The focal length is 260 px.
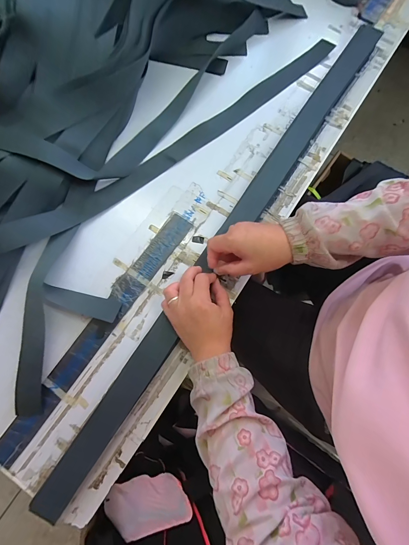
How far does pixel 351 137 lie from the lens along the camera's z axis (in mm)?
1476

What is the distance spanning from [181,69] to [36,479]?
2.430 ft

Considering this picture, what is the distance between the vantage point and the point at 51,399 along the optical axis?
15.43 inches

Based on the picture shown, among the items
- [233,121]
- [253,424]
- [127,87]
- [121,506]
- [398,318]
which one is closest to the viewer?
[398,318]

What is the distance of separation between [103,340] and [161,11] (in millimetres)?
587

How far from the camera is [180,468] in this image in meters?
0.59

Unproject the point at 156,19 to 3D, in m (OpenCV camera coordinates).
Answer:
(-0.086, -0.457, 0.478)

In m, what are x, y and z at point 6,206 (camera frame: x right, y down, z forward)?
(-0.298, -0.100, 0.398)

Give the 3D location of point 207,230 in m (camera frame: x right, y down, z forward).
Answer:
(0.005, -0.073, 0.459)

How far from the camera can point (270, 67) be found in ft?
1.77

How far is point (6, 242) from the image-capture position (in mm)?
399

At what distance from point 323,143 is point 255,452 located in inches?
20.25

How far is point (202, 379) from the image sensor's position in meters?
0.34

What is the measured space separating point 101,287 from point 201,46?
0.52m

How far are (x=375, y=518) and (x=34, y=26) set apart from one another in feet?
2.23

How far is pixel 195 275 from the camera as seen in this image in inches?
15.14

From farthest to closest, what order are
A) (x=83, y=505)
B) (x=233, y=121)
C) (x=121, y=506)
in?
(x=121, y=506), (x=233, y=121), (x=83, y=505)

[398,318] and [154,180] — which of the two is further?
[154,180]

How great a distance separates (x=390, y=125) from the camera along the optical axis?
55.48 inches

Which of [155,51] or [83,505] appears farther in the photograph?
[155,51]

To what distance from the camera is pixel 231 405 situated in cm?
30.9

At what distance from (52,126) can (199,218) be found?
0.28m

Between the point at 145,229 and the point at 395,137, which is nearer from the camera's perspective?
the point at 145,229
